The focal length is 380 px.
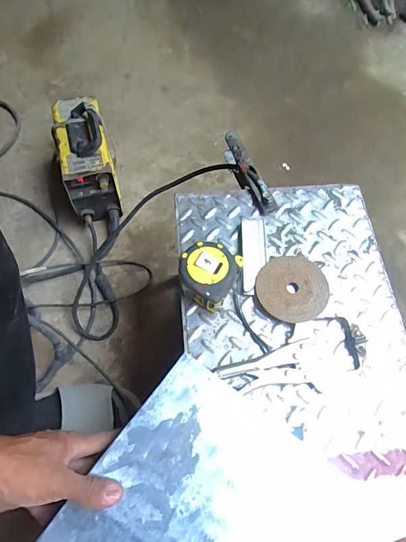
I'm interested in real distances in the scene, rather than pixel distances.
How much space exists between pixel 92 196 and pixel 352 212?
0.538 metres

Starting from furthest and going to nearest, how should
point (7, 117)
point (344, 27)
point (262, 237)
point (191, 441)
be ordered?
point (344, 27) > point (7, 117) > point (262, 237) > point (191, 441)

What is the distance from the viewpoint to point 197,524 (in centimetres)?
35.9

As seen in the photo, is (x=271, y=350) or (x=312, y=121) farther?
(x=312, y=121)

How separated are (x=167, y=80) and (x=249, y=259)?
845mm

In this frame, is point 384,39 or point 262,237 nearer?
point 262,237

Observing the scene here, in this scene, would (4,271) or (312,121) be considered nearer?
(4,271)

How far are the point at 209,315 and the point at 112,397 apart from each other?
1.038 feet

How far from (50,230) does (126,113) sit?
427 millimetres

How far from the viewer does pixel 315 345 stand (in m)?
0.495

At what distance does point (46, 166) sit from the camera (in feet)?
3.336

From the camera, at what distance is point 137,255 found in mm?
894

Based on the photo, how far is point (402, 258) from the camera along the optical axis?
0.908 m

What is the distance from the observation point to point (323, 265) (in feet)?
1.819

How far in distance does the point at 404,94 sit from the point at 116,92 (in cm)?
86.8

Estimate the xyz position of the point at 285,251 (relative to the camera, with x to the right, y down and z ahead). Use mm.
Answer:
(123, -29, 562)

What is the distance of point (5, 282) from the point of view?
412mm

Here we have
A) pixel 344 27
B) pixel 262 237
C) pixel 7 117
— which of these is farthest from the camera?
pixel 344 27

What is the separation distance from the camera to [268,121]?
1115mm

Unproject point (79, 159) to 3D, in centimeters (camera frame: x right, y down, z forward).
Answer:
(-25.2, -22.8, 78.6)

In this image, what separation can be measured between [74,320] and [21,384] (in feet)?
0.885

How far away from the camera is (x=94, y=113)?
81.4 centimetres

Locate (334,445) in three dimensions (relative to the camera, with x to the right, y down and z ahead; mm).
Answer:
(156, 207, 447)
